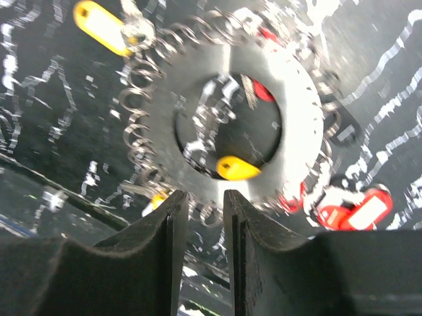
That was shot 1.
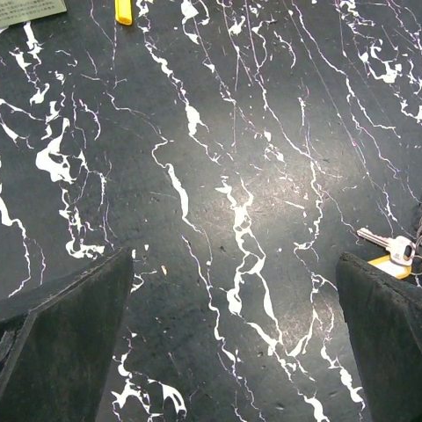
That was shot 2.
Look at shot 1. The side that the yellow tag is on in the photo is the left.
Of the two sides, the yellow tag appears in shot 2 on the left.
